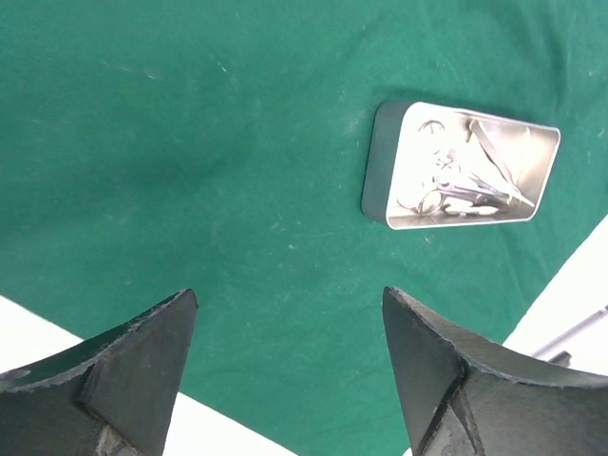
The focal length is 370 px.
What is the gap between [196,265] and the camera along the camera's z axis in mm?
226

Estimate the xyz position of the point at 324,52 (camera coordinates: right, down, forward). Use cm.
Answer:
(0.9, -10.8, 22.2)

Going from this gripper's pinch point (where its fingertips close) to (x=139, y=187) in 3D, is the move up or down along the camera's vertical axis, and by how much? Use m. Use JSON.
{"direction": "up", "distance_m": 0.047}

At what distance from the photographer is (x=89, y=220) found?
0.19 meters

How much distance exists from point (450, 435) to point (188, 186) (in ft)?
0.58

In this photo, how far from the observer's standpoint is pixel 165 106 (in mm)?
188

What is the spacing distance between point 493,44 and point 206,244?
27.1cm

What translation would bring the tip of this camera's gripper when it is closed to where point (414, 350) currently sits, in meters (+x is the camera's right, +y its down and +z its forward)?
(0.038, 0.010, -0.041)

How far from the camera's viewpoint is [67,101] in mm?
166

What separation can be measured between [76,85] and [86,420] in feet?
0.50

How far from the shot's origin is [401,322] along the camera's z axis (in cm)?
12.1

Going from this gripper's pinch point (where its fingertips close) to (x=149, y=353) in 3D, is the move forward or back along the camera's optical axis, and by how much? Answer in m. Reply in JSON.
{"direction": "back", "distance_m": 0.046}

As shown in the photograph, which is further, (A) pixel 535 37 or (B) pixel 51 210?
(A) pixel 535 37

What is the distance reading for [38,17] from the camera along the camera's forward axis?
0.501 ft

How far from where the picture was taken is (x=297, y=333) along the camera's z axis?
0.29m

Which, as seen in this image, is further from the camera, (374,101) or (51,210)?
(374,101)

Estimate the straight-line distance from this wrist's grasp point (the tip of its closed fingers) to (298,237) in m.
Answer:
0.11

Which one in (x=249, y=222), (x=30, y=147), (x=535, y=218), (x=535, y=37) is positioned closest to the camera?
(x=30, y=147)

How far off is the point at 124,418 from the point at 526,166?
0.39m

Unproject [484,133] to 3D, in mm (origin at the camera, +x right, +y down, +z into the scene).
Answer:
(153, -85, 321)

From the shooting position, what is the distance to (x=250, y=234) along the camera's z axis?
0.24 meters

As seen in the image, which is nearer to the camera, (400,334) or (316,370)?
(400,334)

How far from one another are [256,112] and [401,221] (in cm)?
14.0

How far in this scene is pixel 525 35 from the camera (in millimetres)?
309

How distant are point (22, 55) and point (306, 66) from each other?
137 mm

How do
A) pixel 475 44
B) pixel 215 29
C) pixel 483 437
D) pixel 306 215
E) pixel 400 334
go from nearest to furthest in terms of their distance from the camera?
pixel 483 437 → pixel 400 334 → pixel 215 29 → pixel 306 215 → pixel 475 44

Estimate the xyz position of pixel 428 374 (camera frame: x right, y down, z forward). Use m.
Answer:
(0.031, 0.037, 0.095)
